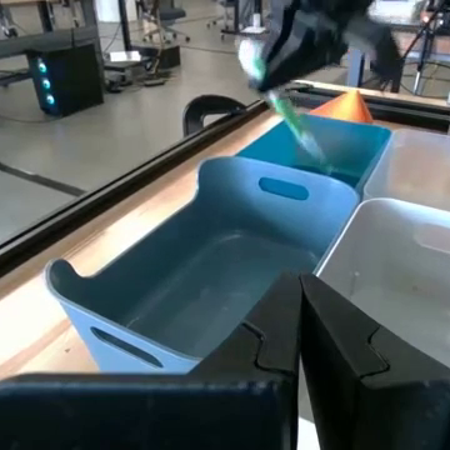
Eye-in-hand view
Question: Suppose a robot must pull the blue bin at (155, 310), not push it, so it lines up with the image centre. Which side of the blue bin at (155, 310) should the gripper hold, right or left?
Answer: Right.

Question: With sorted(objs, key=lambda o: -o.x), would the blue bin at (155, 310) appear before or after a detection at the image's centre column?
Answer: After.

